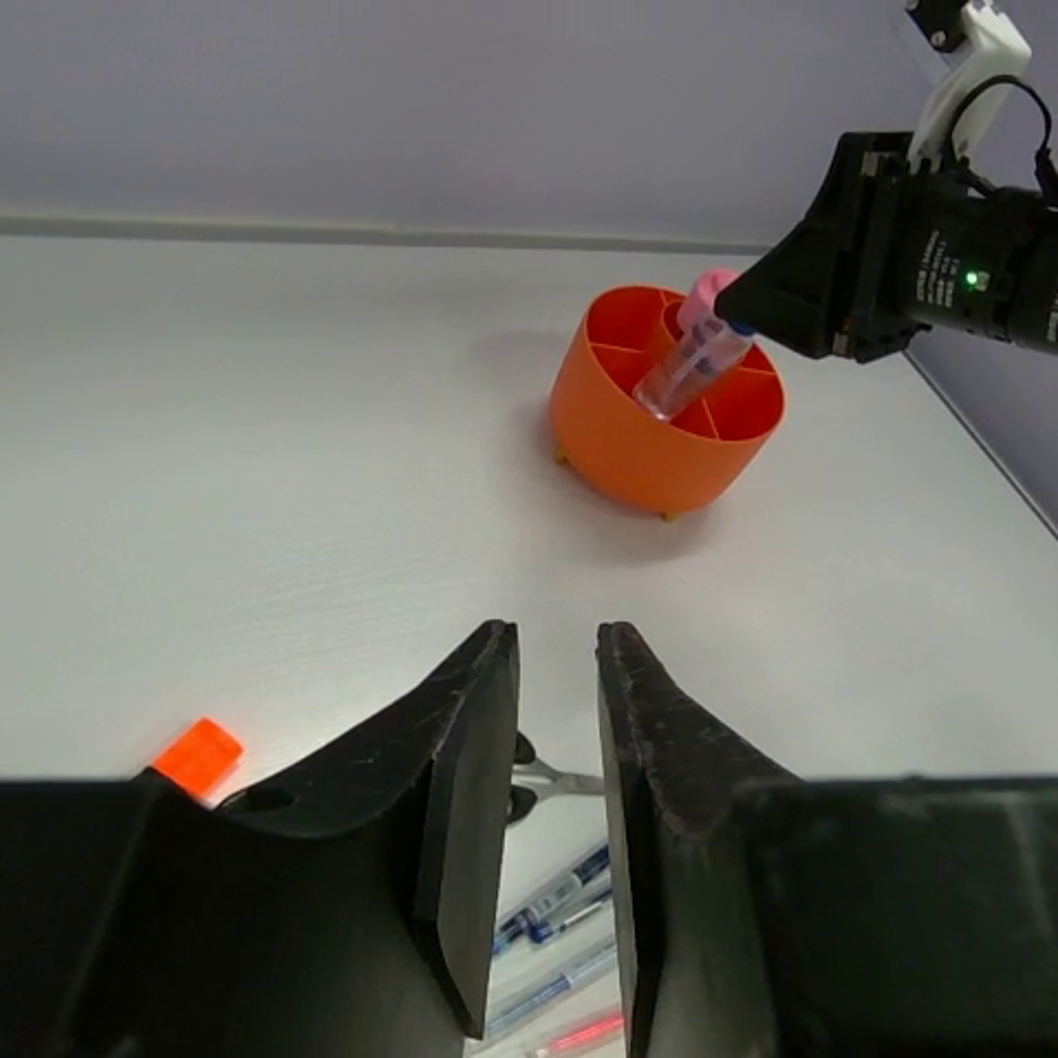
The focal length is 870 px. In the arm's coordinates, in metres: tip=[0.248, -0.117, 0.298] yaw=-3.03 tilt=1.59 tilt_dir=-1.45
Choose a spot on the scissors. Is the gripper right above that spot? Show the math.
Scissors: pixel (541, 781)
Where the gripper would land: (323, 1004)
Error right in the picture ≈ 0.091 m
Error up in the picture ≈ 0.115 m
Picture right, in the arm's axes = (cos(yaw), sin(yaw)) = (cos(-3.03), sin(-3.03)) = (-0.994, -0.111)
Picture up, in the arm's axes = (-sin(yaw), cos(yaw)) = (0.111, -0.994)
Move = error right · picture right + error up · picture up = 0.091 · (-0.994, -0.111) + 0.115 · (0.111, -0.994) = (-0.078, -0.124) m
New position = tip + move = (0.248, -0.117) + (-0.078, -0.124) = (0.170, -0.241) m
Distance to move = √((-0.078)² + (-0.124)²) = 0.146 m
Lined up (within 0.02 m)? 0.146 ≥ 0.02, so no
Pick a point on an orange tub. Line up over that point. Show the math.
Orange tub: pixel (666, 468)
Where the gripper would land: (323, 1004)
Error right in the picture ≈ 0.148 m
Error up in the picture ≈ 0.309 m
Picture right, in the arm's axes = (cos(yaw), sin(yaw)) = (cos(-3.03), sin(-3.03)) = (-0.994, -0.111)
Picture up, in the arm's axes = (-sin(yaw), cos(yaw)) = (0.111, -0.994)
Move = error right · picture right + error up · picture up = 0.148 · (-0.994, -0.111) + 0.309 · (0.111, -0.994) = (-0.113, -0.324) m
New position = tip + move = (0.248, -0.117) + (-0.113, -0.324) = (0.135, -0.441) m
Distance to move = √((-0.113)² + (-0.324)²) = 0.343 m
Lined up already (within 0.02 m)? 0.343 ≥ 0.02, so no
